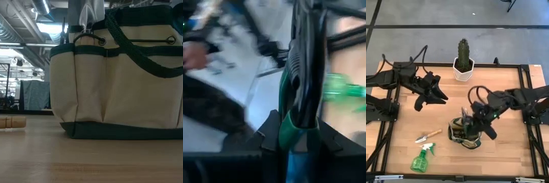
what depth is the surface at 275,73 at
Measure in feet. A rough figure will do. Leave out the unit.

8

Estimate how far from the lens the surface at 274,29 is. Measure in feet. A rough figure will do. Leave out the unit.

11

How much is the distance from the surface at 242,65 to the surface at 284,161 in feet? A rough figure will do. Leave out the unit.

11

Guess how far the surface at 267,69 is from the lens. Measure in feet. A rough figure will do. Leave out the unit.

8

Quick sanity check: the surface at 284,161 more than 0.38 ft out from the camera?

no

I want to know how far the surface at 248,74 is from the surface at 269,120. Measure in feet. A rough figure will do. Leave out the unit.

9

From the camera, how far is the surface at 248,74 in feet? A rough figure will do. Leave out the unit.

9

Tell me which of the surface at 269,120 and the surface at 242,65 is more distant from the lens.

surface at 242,65

